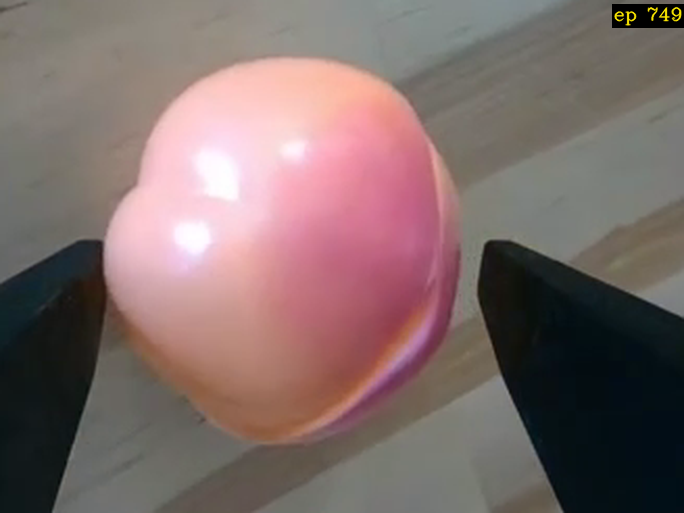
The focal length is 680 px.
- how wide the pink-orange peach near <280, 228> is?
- 55 millimetres
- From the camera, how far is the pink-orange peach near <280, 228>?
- 92 millimetres
